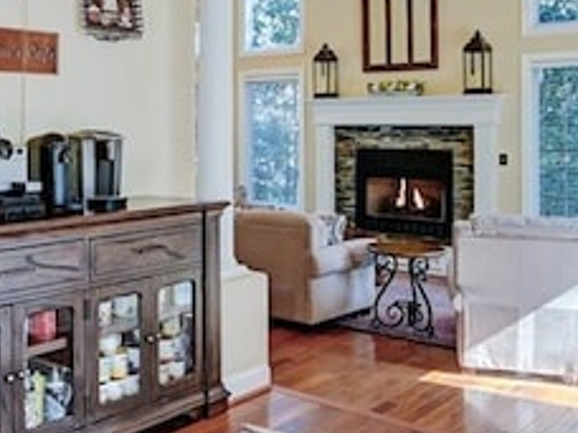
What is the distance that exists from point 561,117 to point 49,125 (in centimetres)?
535

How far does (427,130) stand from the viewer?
26.2 ft

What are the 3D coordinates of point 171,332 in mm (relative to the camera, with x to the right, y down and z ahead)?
(-529, 508, 3657)

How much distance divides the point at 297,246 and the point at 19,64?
2.61 meters

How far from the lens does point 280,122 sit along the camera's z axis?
29.4ft

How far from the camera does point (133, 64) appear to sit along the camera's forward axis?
3.90 m

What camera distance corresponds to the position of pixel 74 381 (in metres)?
3.14

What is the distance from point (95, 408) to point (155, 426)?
41 centimetres

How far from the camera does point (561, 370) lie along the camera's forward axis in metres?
4.87

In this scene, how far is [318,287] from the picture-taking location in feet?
18.2

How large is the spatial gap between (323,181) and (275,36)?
5.54 feet

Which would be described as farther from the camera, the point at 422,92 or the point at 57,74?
the point at 422,92

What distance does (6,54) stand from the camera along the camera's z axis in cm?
322

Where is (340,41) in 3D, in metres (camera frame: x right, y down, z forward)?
(0.51, -1.78, 8.40)

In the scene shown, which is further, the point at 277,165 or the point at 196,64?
the point at 277,165

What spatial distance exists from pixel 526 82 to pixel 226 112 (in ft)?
13.9

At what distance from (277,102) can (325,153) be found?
2.95 ft

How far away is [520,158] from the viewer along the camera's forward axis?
7710mm

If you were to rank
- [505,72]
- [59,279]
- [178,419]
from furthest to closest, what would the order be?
[505,72]
[178,419]
[59,279]

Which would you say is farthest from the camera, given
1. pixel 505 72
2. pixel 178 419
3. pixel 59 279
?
pixel 505 72

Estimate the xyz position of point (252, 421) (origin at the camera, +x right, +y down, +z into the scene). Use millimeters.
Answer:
(-192, 904, 3866)

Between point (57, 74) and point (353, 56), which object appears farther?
point (353, 56)

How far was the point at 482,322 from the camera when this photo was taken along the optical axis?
497cm
